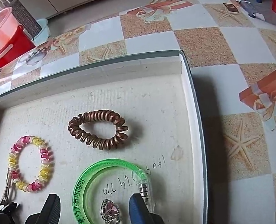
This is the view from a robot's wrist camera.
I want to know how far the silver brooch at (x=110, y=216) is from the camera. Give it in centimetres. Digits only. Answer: 13.6
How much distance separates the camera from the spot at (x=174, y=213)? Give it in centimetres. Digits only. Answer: 14.0
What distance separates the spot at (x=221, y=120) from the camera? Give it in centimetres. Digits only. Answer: 17.2
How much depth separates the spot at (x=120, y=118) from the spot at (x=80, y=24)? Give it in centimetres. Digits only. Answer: 110.7
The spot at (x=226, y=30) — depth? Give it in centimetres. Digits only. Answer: 22.0
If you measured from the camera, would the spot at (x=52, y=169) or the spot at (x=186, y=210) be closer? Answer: spot at (x=186, y=210)
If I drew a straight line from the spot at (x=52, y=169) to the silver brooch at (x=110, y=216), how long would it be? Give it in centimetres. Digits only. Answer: 8.6
